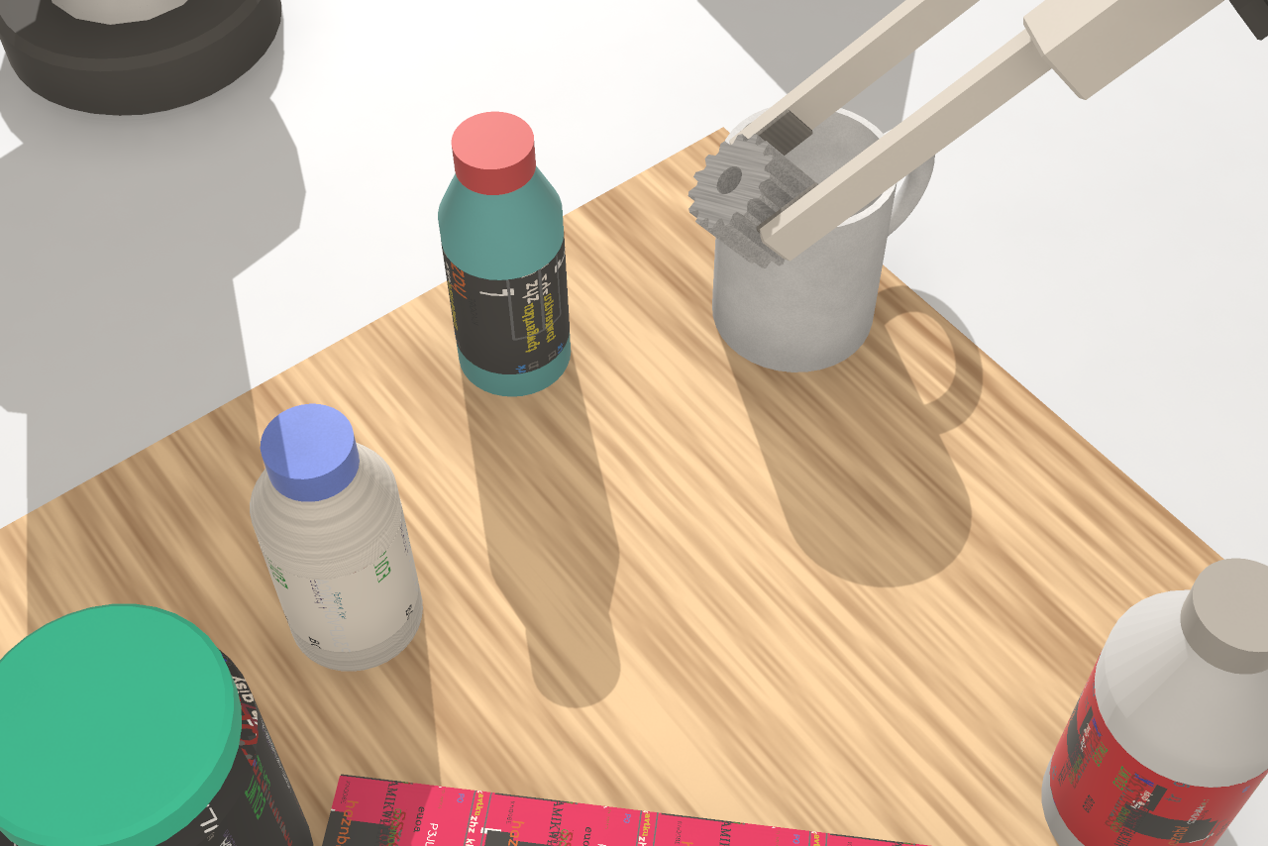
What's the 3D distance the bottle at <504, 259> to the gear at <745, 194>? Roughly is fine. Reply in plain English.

My estimate is 199mm.

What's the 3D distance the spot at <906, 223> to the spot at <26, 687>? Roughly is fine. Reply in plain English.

My estimate is 434mm.

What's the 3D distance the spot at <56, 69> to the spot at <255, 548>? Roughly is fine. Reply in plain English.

My estimate is 273mm.

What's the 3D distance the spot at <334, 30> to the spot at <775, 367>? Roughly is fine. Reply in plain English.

My estimate is 302mm.

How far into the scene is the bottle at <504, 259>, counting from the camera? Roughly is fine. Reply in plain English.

I'd say 603mm.

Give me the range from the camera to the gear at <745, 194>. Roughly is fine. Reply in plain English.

I'd estimate 419mm.

